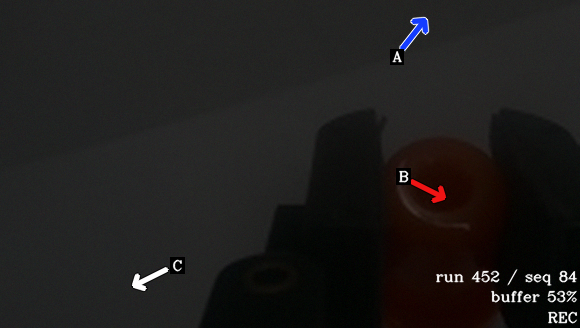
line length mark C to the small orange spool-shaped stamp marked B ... 6.5 centimetres
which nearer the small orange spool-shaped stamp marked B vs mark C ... the small orange spool-shaped stamp marked B
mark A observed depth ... 15.3 centimetres
